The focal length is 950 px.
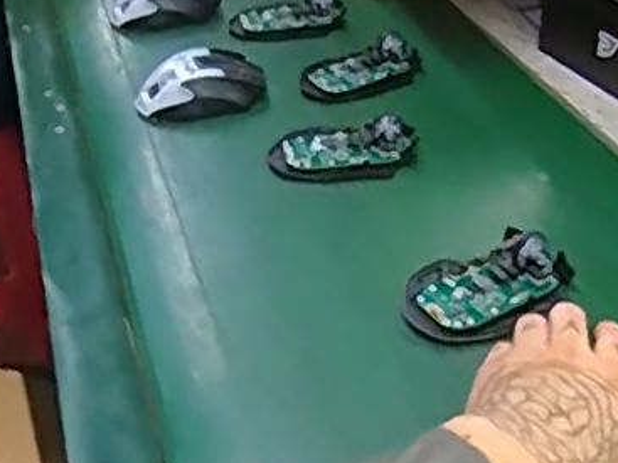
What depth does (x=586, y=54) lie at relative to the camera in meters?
0.842

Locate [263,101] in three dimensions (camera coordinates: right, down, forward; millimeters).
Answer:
(-40, -115, 835)

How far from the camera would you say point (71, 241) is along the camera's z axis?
684 millimetres

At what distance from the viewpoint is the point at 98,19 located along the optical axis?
38.72 inches

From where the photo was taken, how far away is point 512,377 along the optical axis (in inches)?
19.15

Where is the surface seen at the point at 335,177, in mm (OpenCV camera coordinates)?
(21, -43, 754)

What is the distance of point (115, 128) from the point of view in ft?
2.679

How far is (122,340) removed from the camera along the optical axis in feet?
1.970

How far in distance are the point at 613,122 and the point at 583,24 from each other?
9.7 cm

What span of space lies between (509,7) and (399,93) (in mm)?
236

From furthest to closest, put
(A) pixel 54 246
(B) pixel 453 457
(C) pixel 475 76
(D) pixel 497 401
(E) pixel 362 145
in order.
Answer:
1. (C) pixel 475 76
2. (E) pixel 362 145
3. (A) pixel 54 246
4. (D) pixel 497 401
5. (B) pixel 453 457

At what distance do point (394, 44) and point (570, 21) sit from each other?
0.153m

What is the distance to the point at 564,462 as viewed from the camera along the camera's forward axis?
1.460 feet

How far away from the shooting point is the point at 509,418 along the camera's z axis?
459 mm

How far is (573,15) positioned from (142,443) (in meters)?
0.545

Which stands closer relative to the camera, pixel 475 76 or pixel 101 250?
pixel 101 250

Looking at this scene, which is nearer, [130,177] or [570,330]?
[570,330]

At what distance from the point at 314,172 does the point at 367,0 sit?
322mm

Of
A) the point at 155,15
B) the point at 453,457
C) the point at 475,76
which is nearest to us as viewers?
the point at 453,457

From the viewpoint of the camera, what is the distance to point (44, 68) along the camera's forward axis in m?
0.900

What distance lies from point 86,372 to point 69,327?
0.045 meters

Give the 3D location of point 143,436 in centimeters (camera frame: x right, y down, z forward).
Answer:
(-9.3, 11.6, 53.5)
